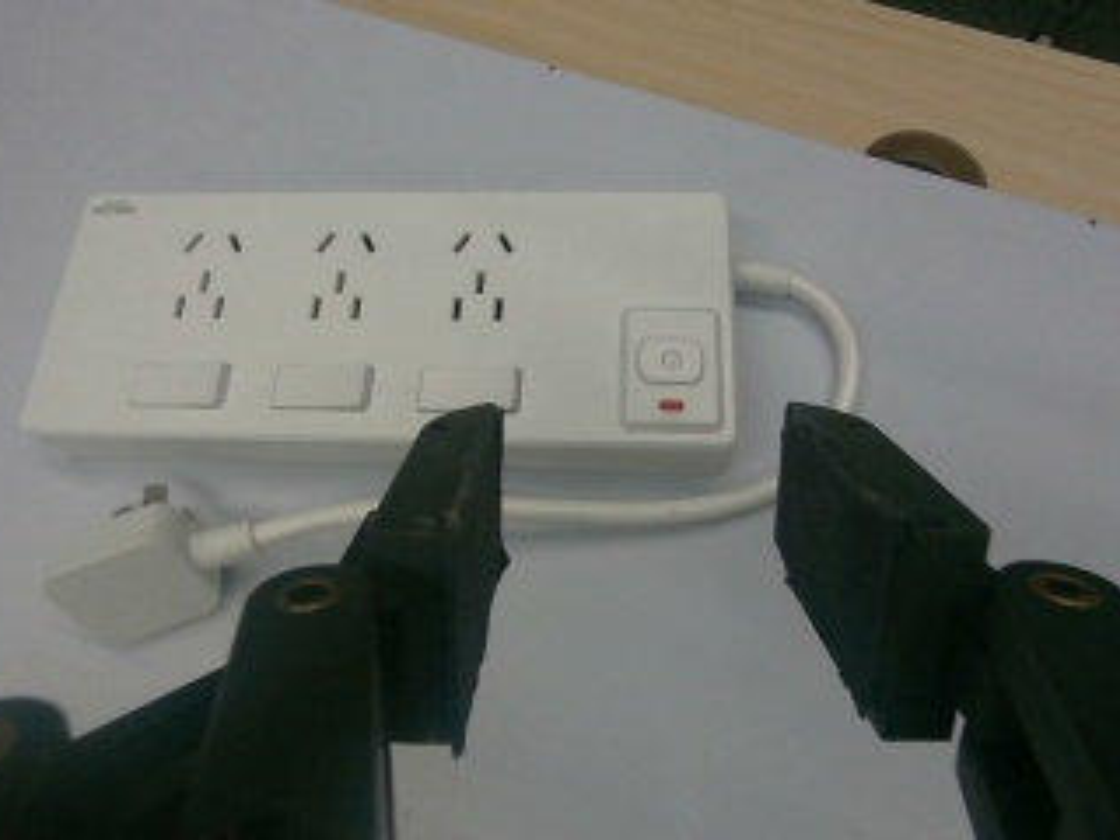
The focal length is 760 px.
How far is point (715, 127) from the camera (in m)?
0.276
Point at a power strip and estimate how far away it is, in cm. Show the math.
Location: (281, 323)
Edges: (53, 319), (728, 335)
Size in the image = sqrt((728 - 53)**2 + (335 - 319)**2) = 675 px
Real size ~ 20.8 cm
Depth = focal length * real size / size in the image = 760 * 20.8 / 675 = 23.4 cm
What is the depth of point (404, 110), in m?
0.288
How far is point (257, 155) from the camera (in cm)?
28.5
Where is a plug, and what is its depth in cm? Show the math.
Location: (131, 586)
Edges: (70, 619), (188, 544)
Size in the image = sqrt((188 - 70)**2 + (619 - 544)**2) = 140 px
Real size ~ 3.9 cm
Depth = focal length * real size / size in the image = 760 * 3.9 / 140 = 21.2 cm
